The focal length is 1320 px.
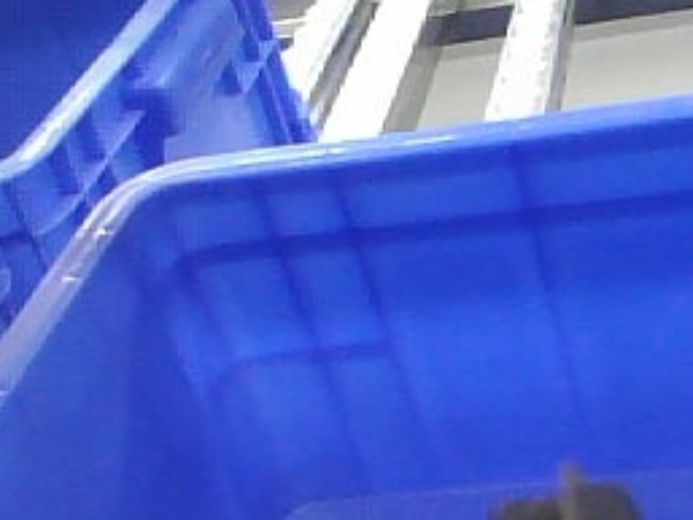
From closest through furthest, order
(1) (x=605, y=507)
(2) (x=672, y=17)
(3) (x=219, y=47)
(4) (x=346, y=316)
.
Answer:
(1) (x=605, y=507) → (4) (x=346, y=316) → (3) (x=219, y=47) → (2) (x=672, y=17)

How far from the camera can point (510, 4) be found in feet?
3.54

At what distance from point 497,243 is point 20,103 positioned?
48.5cm

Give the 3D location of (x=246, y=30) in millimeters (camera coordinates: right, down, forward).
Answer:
(-53, -124, 733)

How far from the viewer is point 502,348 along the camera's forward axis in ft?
1.60

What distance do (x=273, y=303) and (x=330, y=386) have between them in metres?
0.04

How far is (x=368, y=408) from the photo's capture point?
1.700ft

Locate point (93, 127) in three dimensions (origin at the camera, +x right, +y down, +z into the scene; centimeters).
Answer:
(-10.3, -5.5, 56.8)

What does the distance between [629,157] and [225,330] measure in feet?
0.55

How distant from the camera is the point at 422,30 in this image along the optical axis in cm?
92.6

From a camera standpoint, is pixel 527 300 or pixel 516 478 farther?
pixel 516 478

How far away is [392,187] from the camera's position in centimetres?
45.7

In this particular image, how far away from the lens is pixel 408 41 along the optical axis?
907 millimetres

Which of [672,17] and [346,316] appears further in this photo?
[672,17]

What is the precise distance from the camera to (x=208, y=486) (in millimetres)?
503

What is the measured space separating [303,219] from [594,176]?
104 millimetres

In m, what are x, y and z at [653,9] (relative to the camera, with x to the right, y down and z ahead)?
(0.251, -0.206, 1.063)

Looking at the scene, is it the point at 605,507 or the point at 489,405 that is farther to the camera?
the point at 489,405

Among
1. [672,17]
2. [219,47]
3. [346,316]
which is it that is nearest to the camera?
[346,316]

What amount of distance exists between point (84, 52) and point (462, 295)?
0.43 m

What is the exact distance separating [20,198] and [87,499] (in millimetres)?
143

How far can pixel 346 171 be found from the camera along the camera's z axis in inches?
18.01

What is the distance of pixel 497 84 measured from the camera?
881 mm
